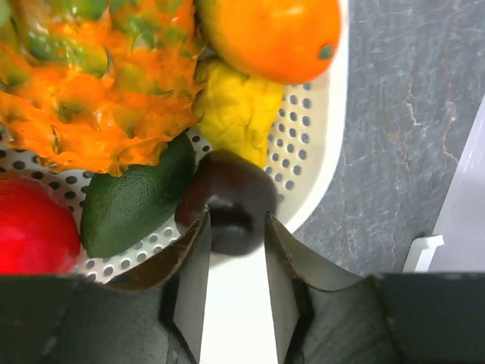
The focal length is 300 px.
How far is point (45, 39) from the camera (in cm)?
8.8
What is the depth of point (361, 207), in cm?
35.9
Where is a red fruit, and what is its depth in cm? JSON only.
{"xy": [39, 236], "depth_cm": 15.5}
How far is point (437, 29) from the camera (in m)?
0.289
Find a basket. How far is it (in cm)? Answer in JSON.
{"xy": [307, 130], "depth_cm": 19.4}
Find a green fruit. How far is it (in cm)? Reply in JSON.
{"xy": [125, 208], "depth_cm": 17.8}
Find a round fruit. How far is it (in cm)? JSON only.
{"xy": [280, 41], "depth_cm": 12.1}
